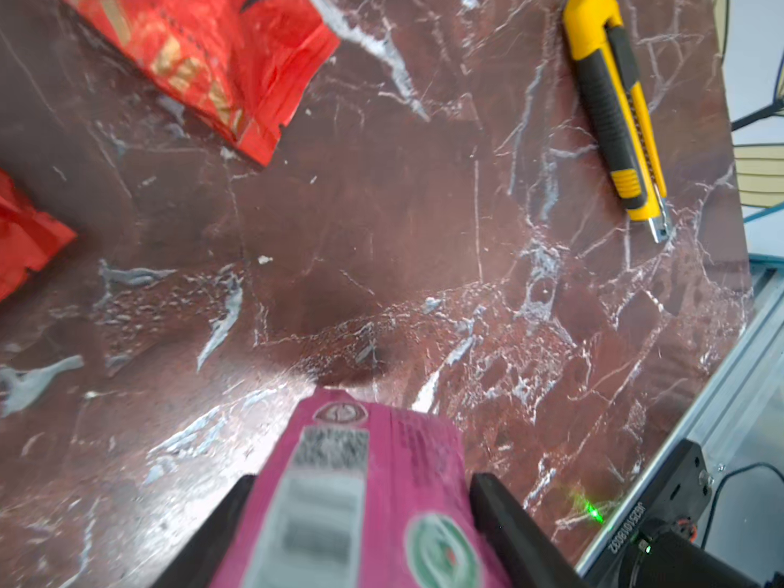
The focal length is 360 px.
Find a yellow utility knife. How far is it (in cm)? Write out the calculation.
Position in the image: (596, 32)
Opposite edges: (591, 120), (647, 105)
Apparent size = sqrt((647 - 591)^2 + (120 - 105)^2) = 58 px
Real size: about 3.4 cm
Depth = focal length * real size / apparent size = 360 * 3.4 / 58 = 21.1 cm
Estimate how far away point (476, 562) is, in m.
0.065
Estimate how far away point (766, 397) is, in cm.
37.5
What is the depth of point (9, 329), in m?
0.117
